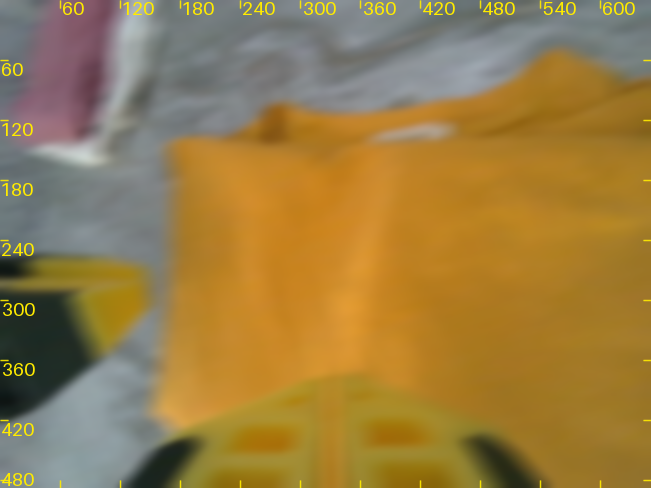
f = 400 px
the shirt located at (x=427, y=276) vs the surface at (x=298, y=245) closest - The shirt located at (x=427, y=276).
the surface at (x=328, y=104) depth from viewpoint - 25.0 centimetres.
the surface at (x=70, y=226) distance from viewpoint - 47.7 centimetres.
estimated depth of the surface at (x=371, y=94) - 23.0 centimetres.
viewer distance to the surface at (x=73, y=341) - 18.1 centimetres.
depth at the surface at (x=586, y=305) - 13.6 centimetres.
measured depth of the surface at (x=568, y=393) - 13.6 centimetres.
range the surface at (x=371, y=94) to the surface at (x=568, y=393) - 17.8 centimetres.
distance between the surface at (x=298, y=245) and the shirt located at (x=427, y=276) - 7.5 centimetres.
